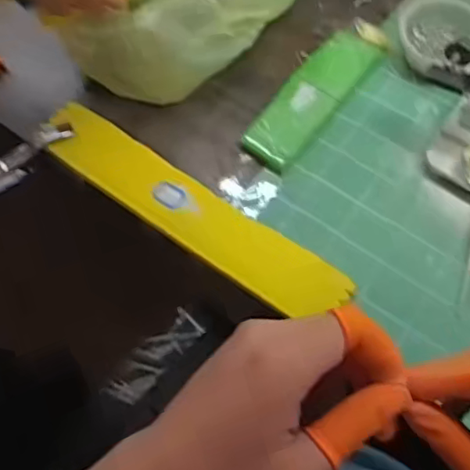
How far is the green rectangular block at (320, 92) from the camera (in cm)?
62.4
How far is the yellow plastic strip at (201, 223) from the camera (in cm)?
54.9
